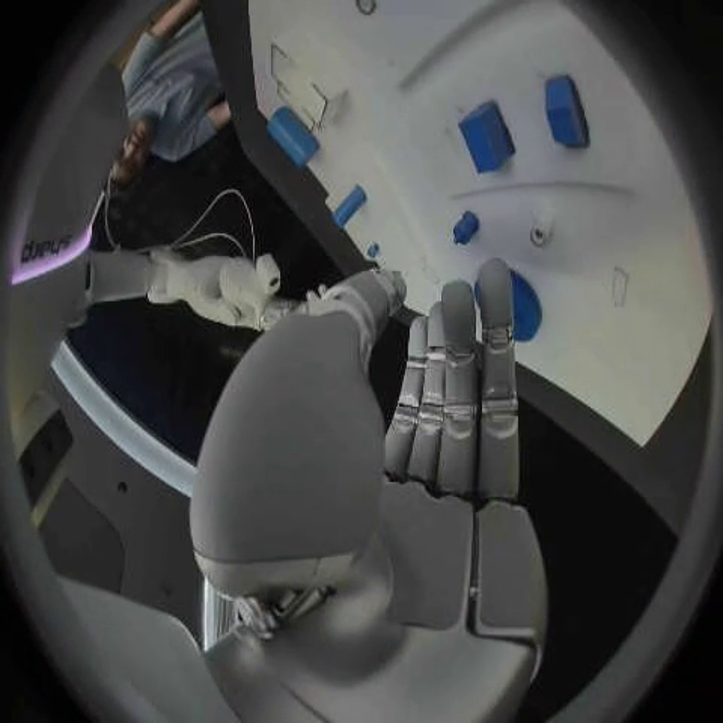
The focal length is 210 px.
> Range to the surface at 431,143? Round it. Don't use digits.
Ten centimetres
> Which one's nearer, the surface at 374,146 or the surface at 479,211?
The surface at 479,211
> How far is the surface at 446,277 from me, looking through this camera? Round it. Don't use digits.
Twenty centimetres
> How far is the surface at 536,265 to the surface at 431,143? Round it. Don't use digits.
Nine centimetres
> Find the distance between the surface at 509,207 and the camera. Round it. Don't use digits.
Nine centimetres
